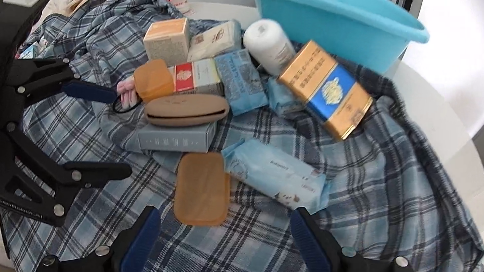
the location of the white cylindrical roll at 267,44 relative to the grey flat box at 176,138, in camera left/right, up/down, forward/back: 8 cm right, 8 cm up and 1 cm back
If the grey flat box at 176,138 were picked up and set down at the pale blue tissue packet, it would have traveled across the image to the right.
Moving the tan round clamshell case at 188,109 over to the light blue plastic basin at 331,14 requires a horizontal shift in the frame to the right.
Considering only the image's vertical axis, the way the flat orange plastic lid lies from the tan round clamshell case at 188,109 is down.
